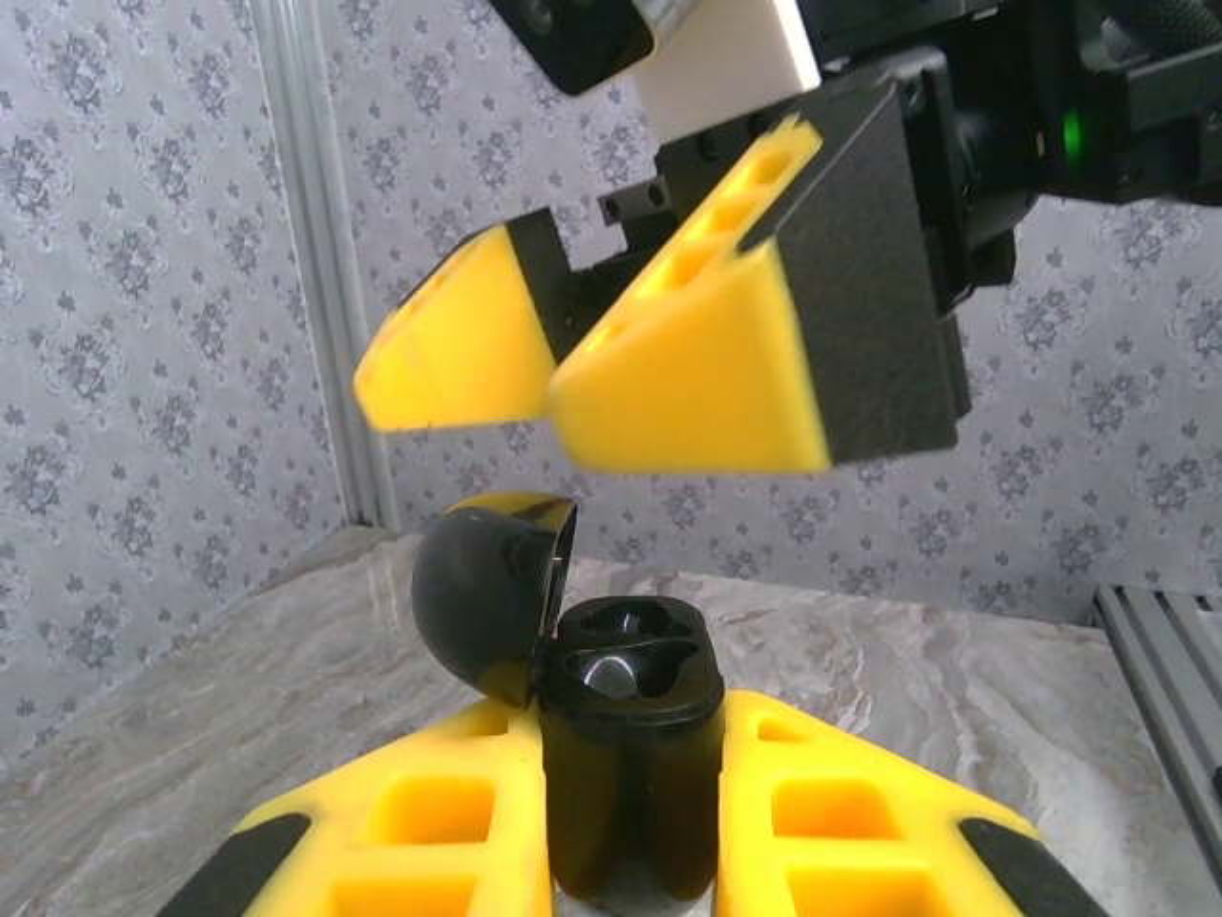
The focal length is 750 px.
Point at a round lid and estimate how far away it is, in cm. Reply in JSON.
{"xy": [489, 572], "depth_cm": 7.7}
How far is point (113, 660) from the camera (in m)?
0.578
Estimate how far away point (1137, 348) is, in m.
0.568
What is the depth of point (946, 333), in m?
0.132
